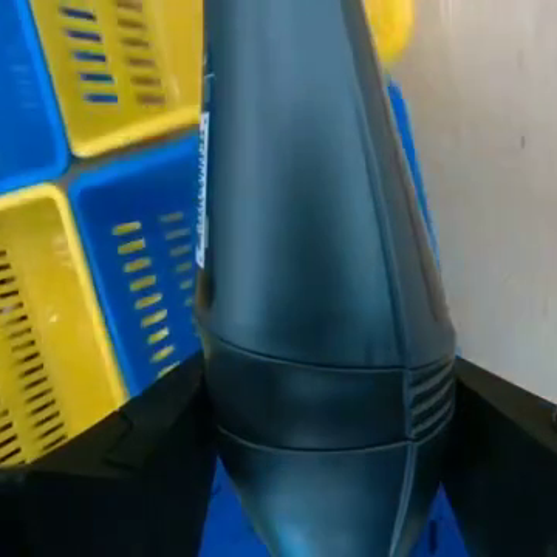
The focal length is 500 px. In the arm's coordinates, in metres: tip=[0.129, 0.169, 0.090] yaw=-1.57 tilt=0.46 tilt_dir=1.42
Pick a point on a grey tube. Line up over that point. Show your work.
Grey tube: at (311, 294)
Where the gripper would land: (317, 367)
Gap right in the image ~ 0.010 m
Gap up in the image ~ 0.026 m
Image right, in the arm's axes = (cos(yaw), sin(yaw)) = (cos(-1.57), sin(-1.57)) = (0.001, -1.000)
Image up, in the arm's axes = (-sin(yaw), cos(yaw)) = (1.000, 0.001)
Move = gap right * image right + gap up * image up = 0.010 * (0.001, -1.000) + 0.026 * (1.000, 0.001) = (0.026, -0.010) m
New position = tip + move = (0.129, 0.169) + (0.026, -0.010) = (0.155, 0.159) m
Length of the move = sqrt(0.026**2 + (-0.010)**2) = 0.028 m
Already lined up (within 0.02 m)? 0.028 >= 0.02, so no
